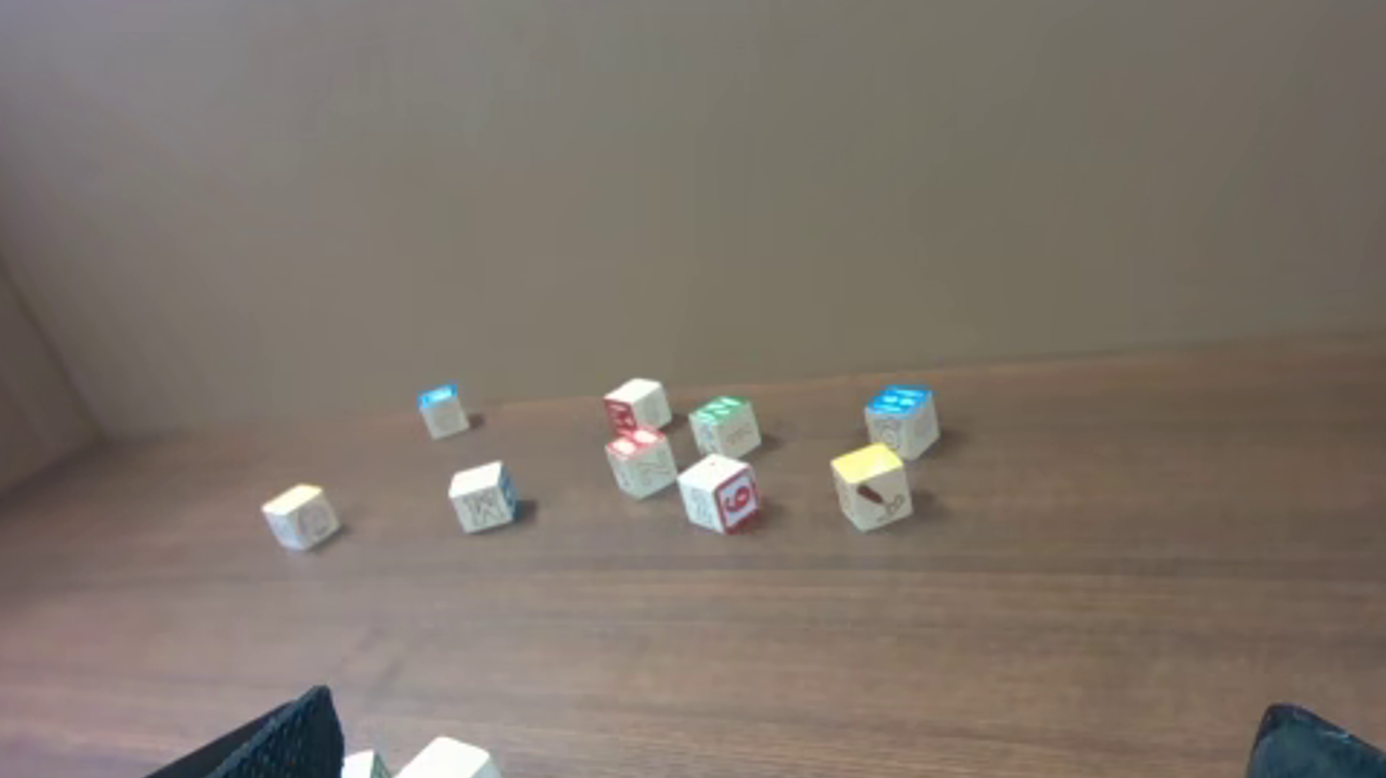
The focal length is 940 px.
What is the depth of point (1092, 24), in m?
0.526
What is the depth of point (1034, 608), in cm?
39.4
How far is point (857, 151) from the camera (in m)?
0.598
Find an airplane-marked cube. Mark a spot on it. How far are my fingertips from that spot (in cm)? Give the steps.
Where the fingertips would meet: at (793, 749), depth ≈ 9.5 cm
Airplane-marked cube: at (872, 475), depth ≈ 46.6 cm
Forward = object depth − fingertip depth = 46.6 − 9.5 = 37.1 cm
Right of the fingertips ≈ 3.8 cm
Down from the fingertips ≈ 0.0 cm
Total distance = √(forward² + right² + down²) = √(37.1² + 3.8² + 0.0²) = 37.3 cm
